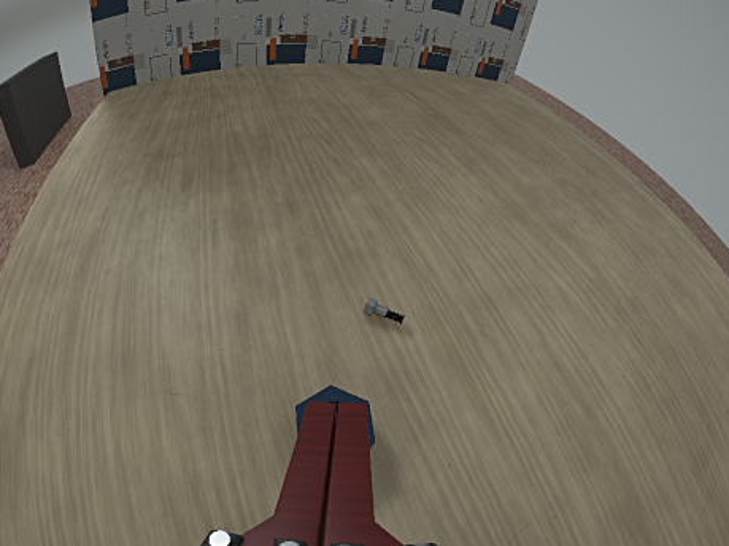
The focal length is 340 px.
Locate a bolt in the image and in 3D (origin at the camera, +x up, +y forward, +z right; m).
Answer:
[381, 311], at (-0.022, 0.189, 0.010)

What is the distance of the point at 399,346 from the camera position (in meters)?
0.183

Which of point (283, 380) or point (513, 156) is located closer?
point (283, 380)

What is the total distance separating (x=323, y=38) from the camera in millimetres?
537

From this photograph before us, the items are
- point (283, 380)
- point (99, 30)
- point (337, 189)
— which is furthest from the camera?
point (99, 30)

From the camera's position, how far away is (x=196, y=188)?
0.256 m

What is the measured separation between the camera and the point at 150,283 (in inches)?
7.34

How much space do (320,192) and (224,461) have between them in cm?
20.6

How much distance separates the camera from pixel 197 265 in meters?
0.201

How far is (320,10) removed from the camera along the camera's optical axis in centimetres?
49.1

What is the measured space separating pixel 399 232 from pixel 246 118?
24.9cm

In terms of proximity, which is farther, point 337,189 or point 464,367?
point 337,189

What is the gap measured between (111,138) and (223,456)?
389mm

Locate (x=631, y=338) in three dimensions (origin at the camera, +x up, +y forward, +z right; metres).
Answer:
(-0.049, 0.211, 0.212)

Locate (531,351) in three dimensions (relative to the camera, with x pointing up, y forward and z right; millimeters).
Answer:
(-48, 192, 104)

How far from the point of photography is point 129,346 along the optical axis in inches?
6.13

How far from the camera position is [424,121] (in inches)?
16.25

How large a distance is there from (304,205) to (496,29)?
0.711 m
